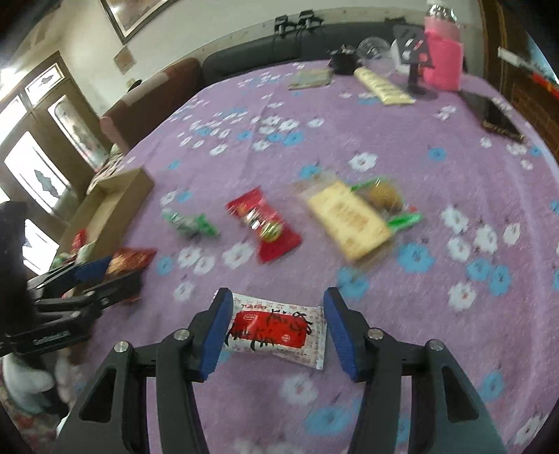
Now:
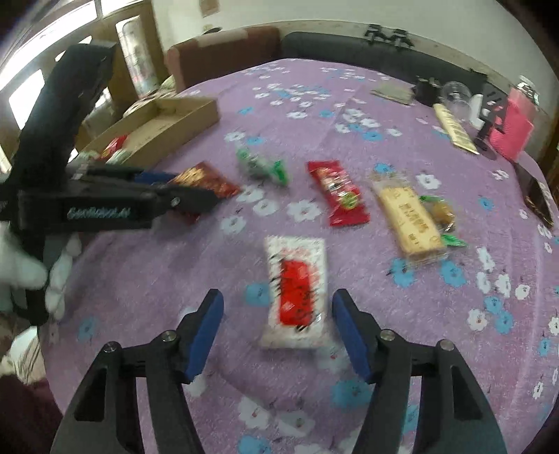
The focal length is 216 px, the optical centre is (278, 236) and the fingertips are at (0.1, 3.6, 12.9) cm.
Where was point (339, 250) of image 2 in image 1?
[277, 284]
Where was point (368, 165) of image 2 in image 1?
[291, 176]
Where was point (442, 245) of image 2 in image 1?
[390, 233]
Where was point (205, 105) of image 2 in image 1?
[135, 176]
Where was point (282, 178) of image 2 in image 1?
[210, 230]
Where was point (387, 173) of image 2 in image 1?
[312, 177]
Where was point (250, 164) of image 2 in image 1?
[179, 227]
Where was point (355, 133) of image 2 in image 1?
[275, 144]
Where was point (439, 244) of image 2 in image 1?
[386, 234]
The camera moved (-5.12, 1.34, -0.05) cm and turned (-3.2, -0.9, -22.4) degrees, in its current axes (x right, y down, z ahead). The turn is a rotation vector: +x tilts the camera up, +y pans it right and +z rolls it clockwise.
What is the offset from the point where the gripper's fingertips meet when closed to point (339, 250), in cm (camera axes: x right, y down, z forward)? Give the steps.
Match in image 1: (277, 284)
Lens distortion: small
With the camera's turn undone = (277, 284) rotated by (3.2, 0.9, 22.4) degrees = (265, 268)
Parallax in x = 265 − 339 = -74 px
Pixels from centre = 265 − 278 = -13 px
Depth = (focal length × move right − pixels from centre × move ahead) / parallax = (216 × (-5.12) − (-13) × (-0.05)) / (-74) = (-1105.92 − 0.65) / (-74) = -1106.57 / (-74) = 15.0 cm
Right of the camera = (x − centre x) × depth / focal length = (339 − 278) × 15.0 / 216 = 4.2 cm
Down from the camera = (y − centre y) × depth / focal length = (250 − 236) × 15.0 / 216 = 1.0 cm
From the fingertips = (right, down, depth) − fingertips = (4.2, 1.0, 15.0) − (0.1, 3.6, 12.9) = (4.1, -2.6, 2.1) cm
Would closing now pinch that exact spot? no
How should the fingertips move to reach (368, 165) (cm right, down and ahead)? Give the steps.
Match in image 1: (291, 176)
Lens distortion: too large to triangulate
Estimated depth ≈ 19.7 cm
Right of the camera ≈ 9.1 cm
Down from the camera ≈ -7.3 cm
From the fingertips = (right, down, depth) − fingertips = (9.1, -7.3, 19.7) − (0.1, 3.6, 12.9) = (9.0, -10.9, 6.8) cm
Would closing now pinch that exact spot? no
